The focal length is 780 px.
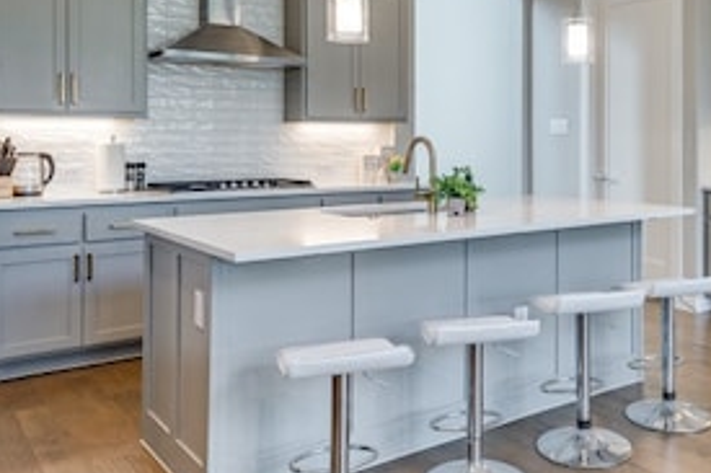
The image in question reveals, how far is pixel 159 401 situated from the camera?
336 cm

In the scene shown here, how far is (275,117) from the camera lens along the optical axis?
18.8 feet

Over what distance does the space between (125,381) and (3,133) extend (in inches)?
64.1

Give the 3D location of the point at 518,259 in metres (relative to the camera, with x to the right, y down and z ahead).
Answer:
(0.74, 0.10, 3.48)

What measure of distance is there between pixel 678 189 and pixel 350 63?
2.59 meters

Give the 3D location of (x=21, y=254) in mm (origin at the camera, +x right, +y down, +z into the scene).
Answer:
(-1674, 61, 4411)

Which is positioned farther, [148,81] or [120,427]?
[148,81]

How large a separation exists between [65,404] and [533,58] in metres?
4.53

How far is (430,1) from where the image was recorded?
275 inches

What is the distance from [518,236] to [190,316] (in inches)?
55.8

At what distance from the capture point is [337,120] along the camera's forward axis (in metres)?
5.69

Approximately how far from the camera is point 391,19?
19.0ft

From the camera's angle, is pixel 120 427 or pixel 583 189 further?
pixel 583 189

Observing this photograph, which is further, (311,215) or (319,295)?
(311,215)

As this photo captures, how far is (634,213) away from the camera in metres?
3.51

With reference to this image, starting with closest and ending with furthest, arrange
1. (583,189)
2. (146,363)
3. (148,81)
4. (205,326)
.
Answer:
(205,326) < (146,363) < (148,81) < (583,189)

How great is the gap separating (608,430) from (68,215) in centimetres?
299

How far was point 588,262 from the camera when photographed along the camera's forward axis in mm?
3706

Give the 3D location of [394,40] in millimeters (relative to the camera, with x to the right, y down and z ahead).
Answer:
(307, -1499, 5811)

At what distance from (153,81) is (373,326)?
113 inches

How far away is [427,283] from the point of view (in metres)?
3.24

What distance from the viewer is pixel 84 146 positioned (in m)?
5.05

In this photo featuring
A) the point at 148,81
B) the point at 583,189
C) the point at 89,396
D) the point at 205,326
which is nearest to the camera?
the point at 205,326
